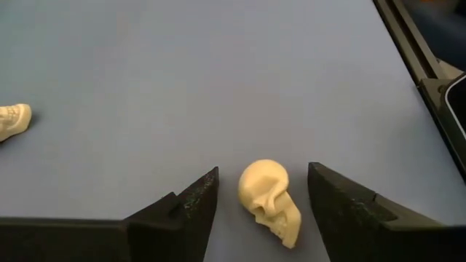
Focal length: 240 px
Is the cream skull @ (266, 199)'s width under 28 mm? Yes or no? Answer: yes
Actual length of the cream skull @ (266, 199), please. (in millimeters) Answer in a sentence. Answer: From one end to the other, the cream skull @ (266, 199) is roughly 31 mm.
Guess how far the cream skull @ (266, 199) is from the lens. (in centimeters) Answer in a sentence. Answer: The distance between the lens and the cream skull @ (266, 199) is 9.1 cm.
